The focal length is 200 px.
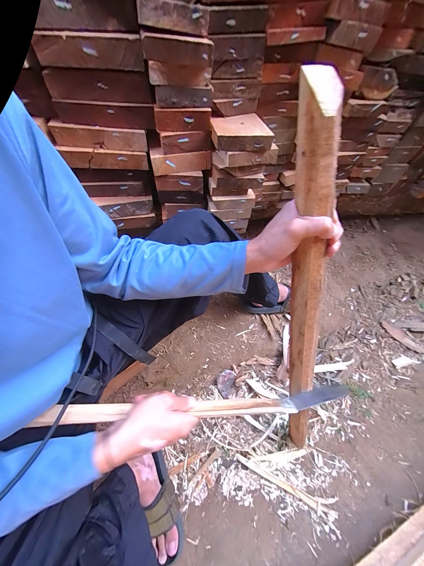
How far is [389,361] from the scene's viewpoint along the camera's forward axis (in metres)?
0.767

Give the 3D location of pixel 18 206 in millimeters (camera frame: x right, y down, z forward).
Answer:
(-186, -73, 193)

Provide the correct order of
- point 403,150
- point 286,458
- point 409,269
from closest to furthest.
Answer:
point 286,458, point 403,150, point 409,269

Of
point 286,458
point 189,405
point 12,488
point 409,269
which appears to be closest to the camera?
point 12,488

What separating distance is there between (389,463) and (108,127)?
1.082m

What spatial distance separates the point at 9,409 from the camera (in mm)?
217

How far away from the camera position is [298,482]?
52.8cm

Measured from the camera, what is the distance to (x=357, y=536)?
0.442 metres

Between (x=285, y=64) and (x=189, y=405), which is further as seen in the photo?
(x=285, y=64)

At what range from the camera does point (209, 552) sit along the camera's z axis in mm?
444

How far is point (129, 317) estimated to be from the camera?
0.402 meters

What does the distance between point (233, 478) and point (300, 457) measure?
0.196m

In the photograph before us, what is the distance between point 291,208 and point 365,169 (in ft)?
2.267

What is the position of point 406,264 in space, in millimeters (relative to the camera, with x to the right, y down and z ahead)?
(961, -92, 996)

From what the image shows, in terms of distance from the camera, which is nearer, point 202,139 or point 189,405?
point 189,405

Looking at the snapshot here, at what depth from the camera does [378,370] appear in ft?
2.455

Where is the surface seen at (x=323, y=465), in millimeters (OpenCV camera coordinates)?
(306, 501, 553)

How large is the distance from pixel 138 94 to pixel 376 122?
0.649 meters

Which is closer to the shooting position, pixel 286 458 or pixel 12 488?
pixel 12 488

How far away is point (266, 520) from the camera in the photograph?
47.6 cm

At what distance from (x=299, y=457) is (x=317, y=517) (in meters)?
0.111

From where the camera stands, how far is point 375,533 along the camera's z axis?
44.0 cm

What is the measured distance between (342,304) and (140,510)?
90.5cm
